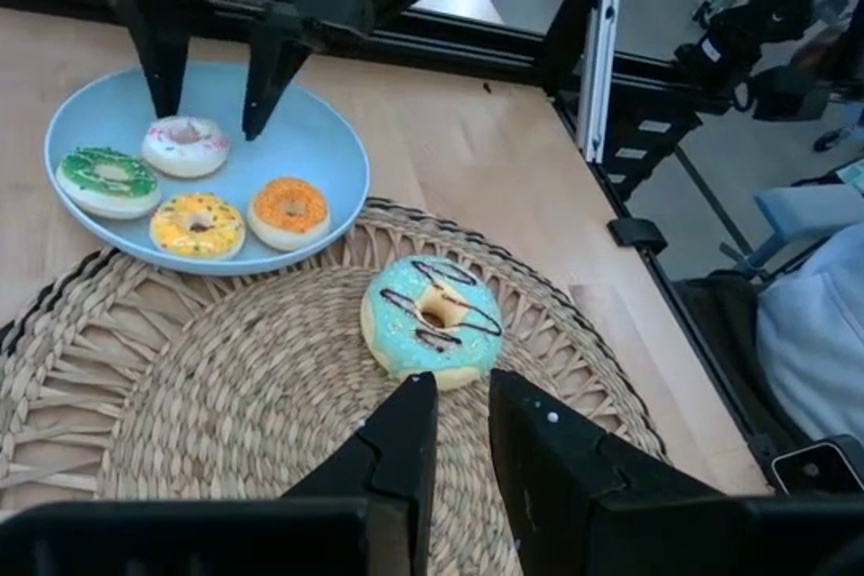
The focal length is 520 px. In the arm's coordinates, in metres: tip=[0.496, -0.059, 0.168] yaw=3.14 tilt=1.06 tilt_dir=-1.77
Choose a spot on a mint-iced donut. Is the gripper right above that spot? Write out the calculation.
Mint-iced donut: at (432, 317)
Where the gripper would land: (322, 550)
Gap right in the picture ≈ 0.049 m
Gap up in the picture ≈ 0.125 m
Picture right, in the arm's axes = (cos(yaw), sin(yaw)) = (cos(3.14), sin(3.14)) = (-1.000, 0.002)
Picture up, in the arm's axes = (-sin(yaw), cos(yaw)) = (-0.002, -1.000)
Move = gap right · picture right + gap up · picture up = 0.049 · (-1.000, 0.002) + 0.125 · (-0.002, -1.000) = (-0.049, -0.125) m
New position = tip + move = (0.496, -0.059) + (-0.049, -0.125) = (0.447, -0.184) m
Length of the move = √((-0.049)² + (-0.125)²) = 0.134 m
Lined up (within 0.02 m)? 0.134 ≥ 0.02, so no
